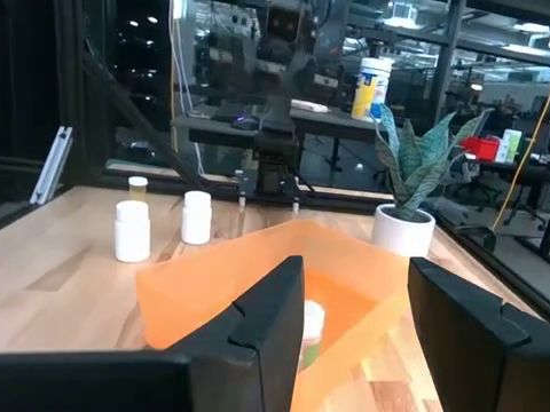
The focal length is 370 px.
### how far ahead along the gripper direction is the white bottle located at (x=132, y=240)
31.4 cm

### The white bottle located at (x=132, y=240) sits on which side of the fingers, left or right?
left

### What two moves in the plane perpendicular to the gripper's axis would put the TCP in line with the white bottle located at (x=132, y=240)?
left by 24.8 cm; down by 14.4 cm

